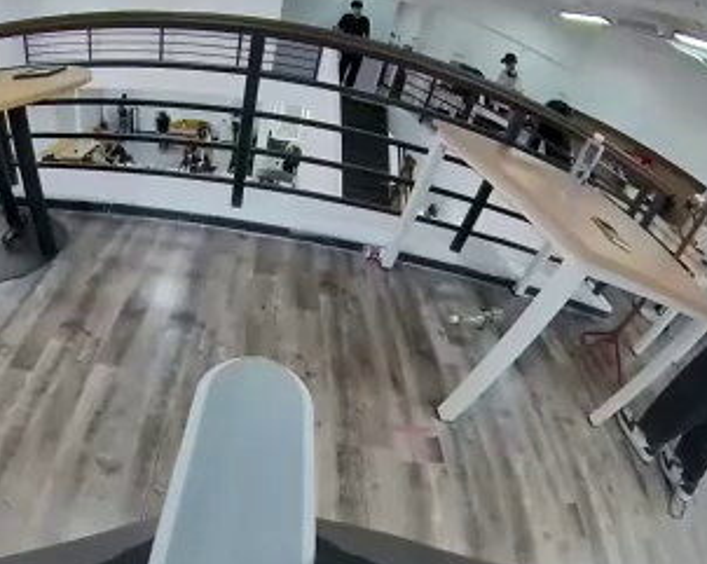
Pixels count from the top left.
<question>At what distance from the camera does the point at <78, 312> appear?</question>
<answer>About 1.04 metres.</answer>
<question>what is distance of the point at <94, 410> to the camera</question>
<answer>About 0.80 metres.</answer>
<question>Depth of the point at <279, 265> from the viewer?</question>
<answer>About 1.66 metres.</answer>
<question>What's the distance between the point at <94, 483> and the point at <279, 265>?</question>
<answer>About 1.21 metres.</answer>
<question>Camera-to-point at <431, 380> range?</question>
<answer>About 1.42 metres.</answer>
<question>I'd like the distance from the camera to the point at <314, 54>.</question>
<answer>About 6.20 metres.</answer>
